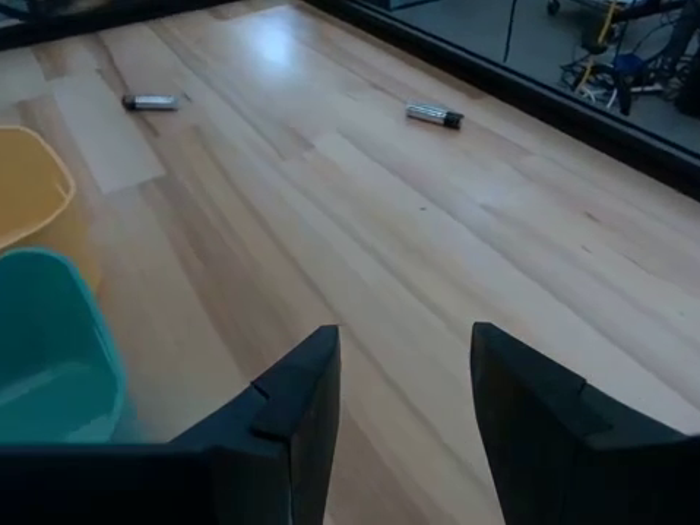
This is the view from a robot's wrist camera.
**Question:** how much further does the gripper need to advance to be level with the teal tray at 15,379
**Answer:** ~69 mm

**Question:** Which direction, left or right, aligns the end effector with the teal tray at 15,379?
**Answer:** left

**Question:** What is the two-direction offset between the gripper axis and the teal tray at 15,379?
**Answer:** 148 mm left / 56 mm down

